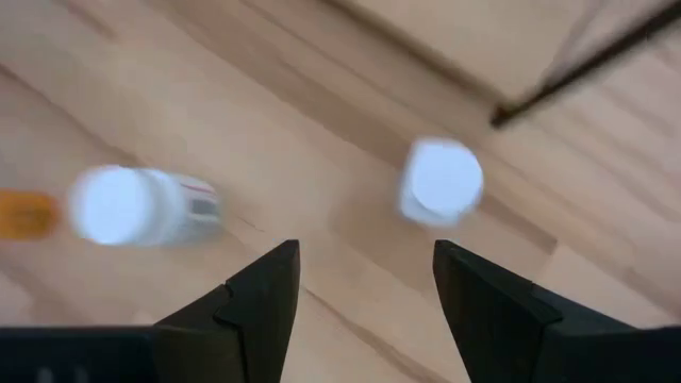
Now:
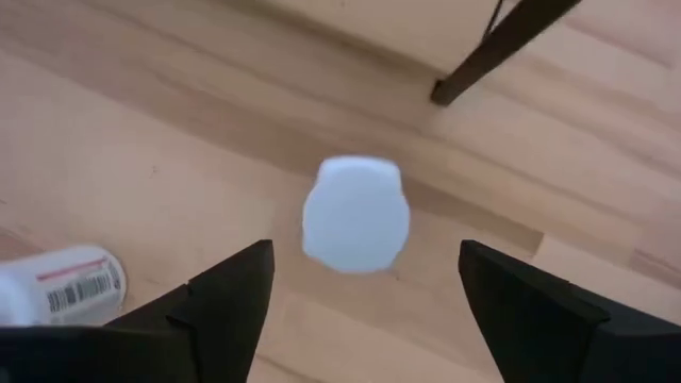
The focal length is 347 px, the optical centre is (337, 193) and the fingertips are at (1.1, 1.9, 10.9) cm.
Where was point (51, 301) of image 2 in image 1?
[193, 205]
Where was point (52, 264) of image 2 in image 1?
[187, 181]
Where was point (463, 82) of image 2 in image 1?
[520, 116]
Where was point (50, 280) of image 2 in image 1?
[190, 190]
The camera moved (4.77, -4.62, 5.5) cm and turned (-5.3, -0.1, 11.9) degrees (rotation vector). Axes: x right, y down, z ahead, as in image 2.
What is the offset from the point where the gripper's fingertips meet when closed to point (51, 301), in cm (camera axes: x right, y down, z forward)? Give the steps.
Match in image 1: (193, 205)
Lens distortion: small
Corrected for the turn = (193, 205) rotated by (5.3, 0.1, -11.9) degrees = (196, 202)
Disparity in x = 196 - 51 = 145 px
Pixels from centre = 196 - 337 = -141 px
Depth = (focal length * move right - pixels from centre * move ahead) / disparity = (347 * 4.77 - (-141) * 5.5) / 145 = (1655.19 - (-775.5)) / 145 = 2430.69 / 145 = 16.8 cm
Right of the camera ~ -14.0 cm
Down from the camera ~ 5.3 cm
Offset = (right, down, depth) - fingertips = (-14.0, 5.3, 16.8) - (1.1, 1.9, 10.9) = (-15.1, 3.4, 5.9) cm
If I closed now, would that point be between the fingertips? no
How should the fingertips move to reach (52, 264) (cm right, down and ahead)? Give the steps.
Match in image 1: (187, 181)
Lens distortion: small
Corrected for the turn = (187, 181) rotated by (5.3, 0.1, -11.9) degrees = (185, 180)
Disparity in x = 185 - 52 = 133 px
Pixels from centre = 185 - 337 = -152 px
Depth = (focal length * move right - pixels from centre * move ahead) / disparity = (347 * 4.77 - (-152) * 5.5) / 133 = (1655.19 - (-836)) / 133 = 2491.19 / 133 = 18.7 cm
Right of the camera ~ -15.5 cm
Down from the camera ~ 3.9 cm
Offset = (right, down, depth) - fingertips = (-15.5, 3.9, 18.7) - (1.1, 1.9, 10.9) = (-16.6, 2.0, 7.8) cm
If I closed now, would that point be between the fingertips? no
